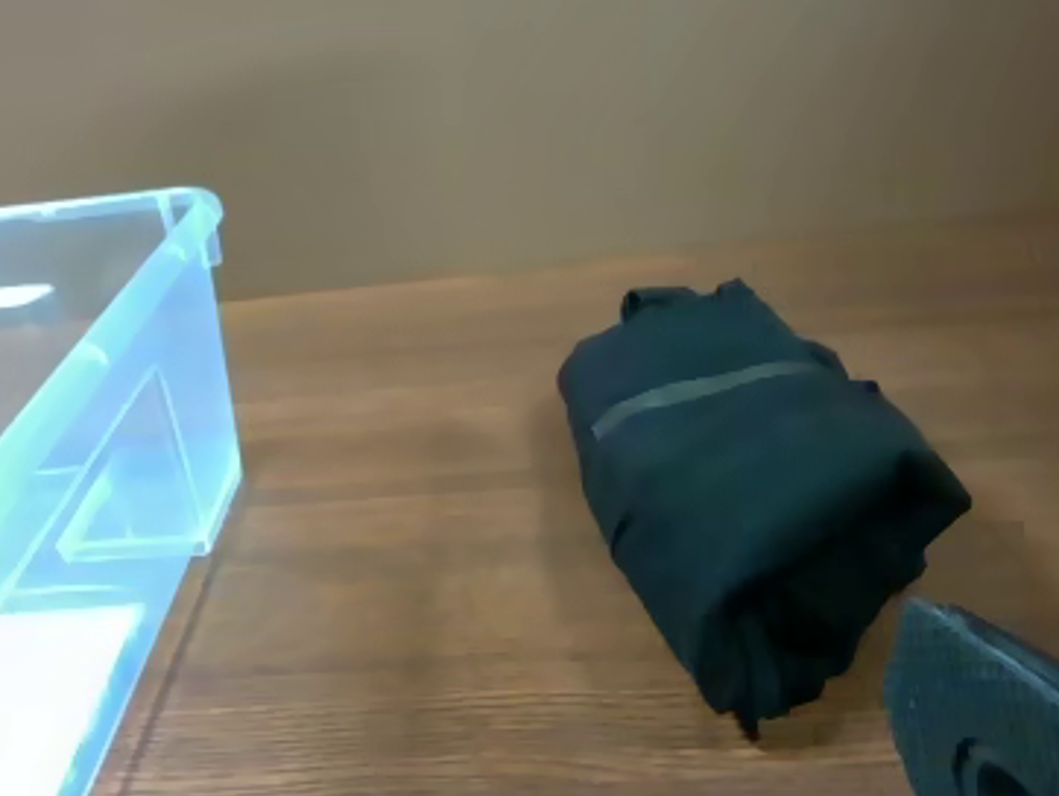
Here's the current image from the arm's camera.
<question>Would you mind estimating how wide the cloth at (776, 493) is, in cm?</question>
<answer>Looks like 10.3 centimetres.</answer>
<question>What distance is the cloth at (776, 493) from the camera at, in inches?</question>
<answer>11.2 inches, roughly.</answer>
